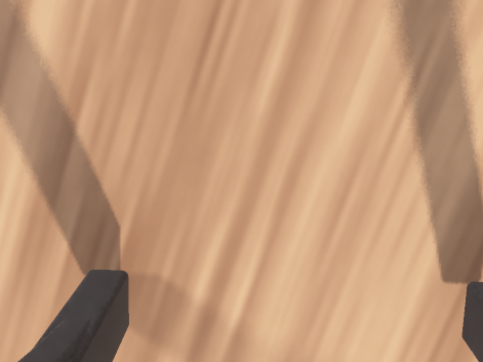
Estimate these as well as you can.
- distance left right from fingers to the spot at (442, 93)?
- right: 0.032 metres
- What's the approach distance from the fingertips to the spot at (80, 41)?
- 0.005 metres
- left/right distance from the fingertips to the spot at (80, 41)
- left: 0.047 metres
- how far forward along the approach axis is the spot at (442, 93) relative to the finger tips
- 0.006 metres
